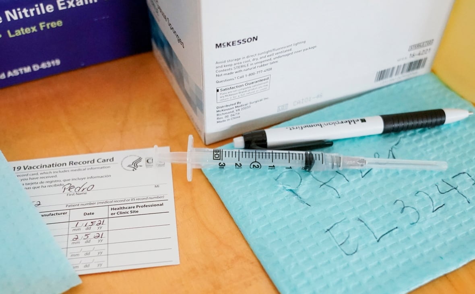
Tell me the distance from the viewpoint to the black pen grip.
As far as I can tell, the black pen grip is 385 millimetres from the camera.
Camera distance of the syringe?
From where the picture was taken, the syringe is about 369 millimetres away.
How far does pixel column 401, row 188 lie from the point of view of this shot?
Pixel column 401, row 188 appears at a camera distance of 363 millimetres.
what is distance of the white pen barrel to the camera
The white pen barrel appears at a camera distance of 377 millimetres.
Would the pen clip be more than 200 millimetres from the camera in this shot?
Yes
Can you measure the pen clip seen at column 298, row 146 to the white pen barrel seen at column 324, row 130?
From the pen clip seen at column 298, row 146 to the white pen barrel seen at column 324, row 130 it is 17 millimetres.
